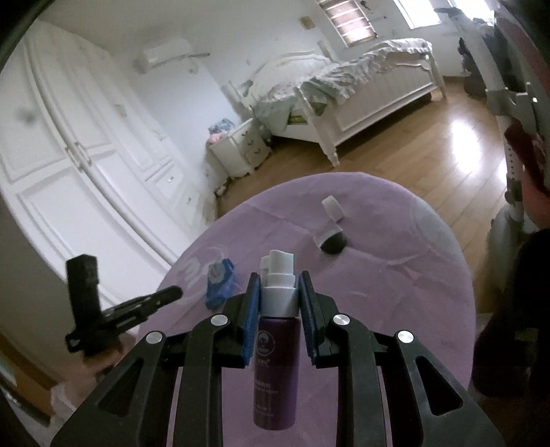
The camera is separated from pixel (442,179) by 91 centimeters.
Of the pair pixel (161,122) and pixel (406,107), the one farther out is pixel (161,122).
Pixel (310,116) lies at roughly 140 centimeters from the camera.
The depth of pixel (422,113) exceeds that of pixel (346,247) by 126 centimeters.
Pixel (290,291) appears at a camera distance of 11 centimeters.
